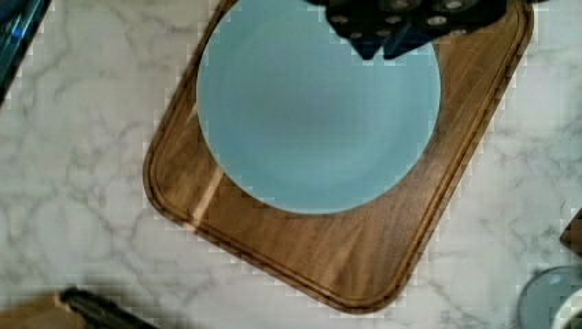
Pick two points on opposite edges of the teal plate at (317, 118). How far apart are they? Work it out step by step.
True span ≈ 24.6 cm
Opposite edges: (200, 73), (421, 150)
Apparent span = √((421 − 200)² + (150 − 73)²) = 234 px
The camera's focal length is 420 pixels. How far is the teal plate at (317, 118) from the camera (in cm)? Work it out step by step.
Depth = focal length × true span ÷ apparent span = 420 × 24.6 ÷ 234 = 44.2 cm
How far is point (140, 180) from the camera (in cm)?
49.1
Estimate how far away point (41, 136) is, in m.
0.509
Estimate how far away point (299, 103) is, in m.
0.457
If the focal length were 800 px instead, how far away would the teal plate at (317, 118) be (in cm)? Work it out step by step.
Depth = focal length × true span ÷ apparent span = 800 × 24.6 ÷ 234 = 84.1 cm
